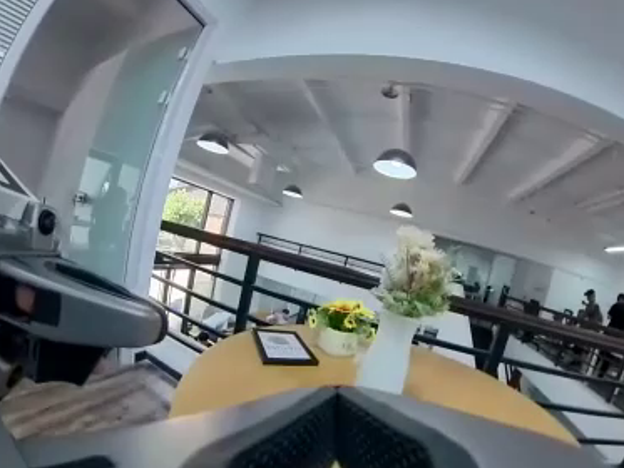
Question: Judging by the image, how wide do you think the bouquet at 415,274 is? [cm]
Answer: 10.1 cm

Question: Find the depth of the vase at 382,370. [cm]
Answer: 38.3 cm

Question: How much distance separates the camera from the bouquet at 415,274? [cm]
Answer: 35.0 cm

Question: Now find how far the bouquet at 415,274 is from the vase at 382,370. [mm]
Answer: 164 mm

